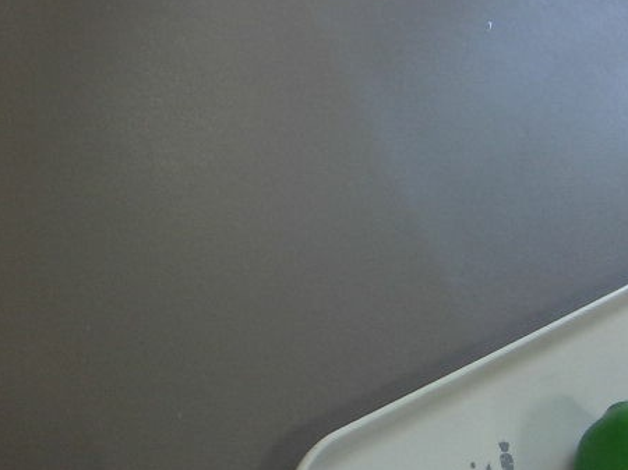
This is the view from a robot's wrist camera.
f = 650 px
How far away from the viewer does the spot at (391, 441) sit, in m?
0.277 metres

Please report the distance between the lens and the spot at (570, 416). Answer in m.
0.317 metres

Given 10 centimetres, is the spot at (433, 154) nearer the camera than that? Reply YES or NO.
NO

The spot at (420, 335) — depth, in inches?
12.0 inches

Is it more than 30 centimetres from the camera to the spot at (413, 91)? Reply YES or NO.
YES

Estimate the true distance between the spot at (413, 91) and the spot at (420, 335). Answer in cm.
14.1 centimetres

